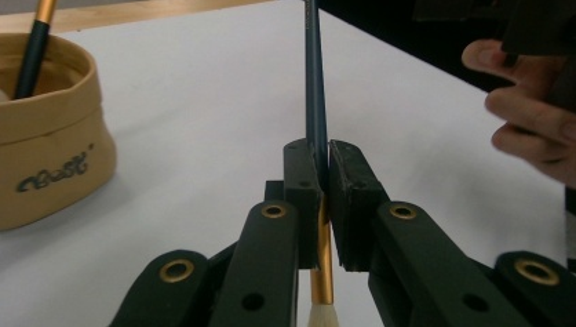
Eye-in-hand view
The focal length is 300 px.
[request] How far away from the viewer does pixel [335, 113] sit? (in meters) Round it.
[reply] 0.32
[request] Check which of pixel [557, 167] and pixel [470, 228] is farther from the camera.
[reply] pixel [470, 228]
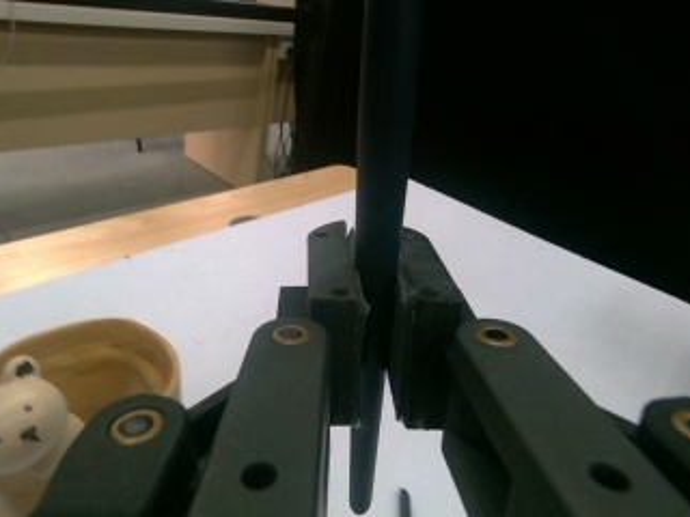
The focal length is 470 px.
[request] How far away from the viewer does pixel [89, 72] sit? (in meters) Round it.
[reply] 1.34
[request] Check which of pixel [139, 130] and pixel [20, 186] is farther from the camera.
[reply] pixel [20, 186]
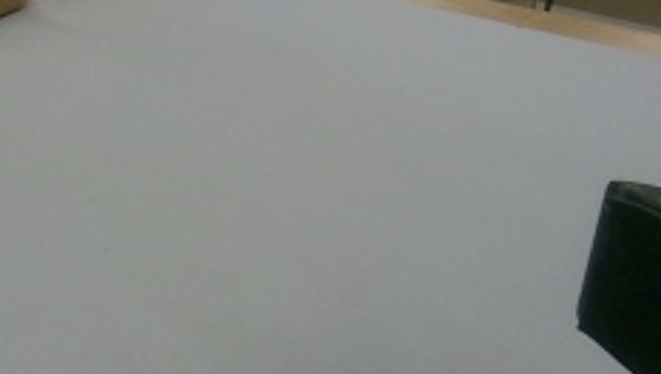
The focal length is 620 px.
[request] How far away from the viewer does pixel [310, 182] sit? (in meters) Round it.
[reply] 0.26
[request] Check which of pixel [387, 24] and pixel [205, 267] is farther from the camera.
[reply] pixel [387, 24]
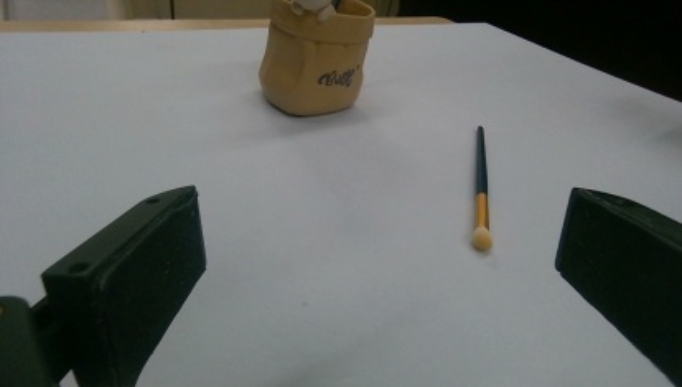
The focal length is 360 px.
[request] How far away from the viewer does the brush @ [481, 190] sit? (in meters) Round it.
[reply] 0.24
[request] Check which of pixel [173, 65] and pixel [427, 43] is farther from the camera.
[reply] pixel [427, 43]
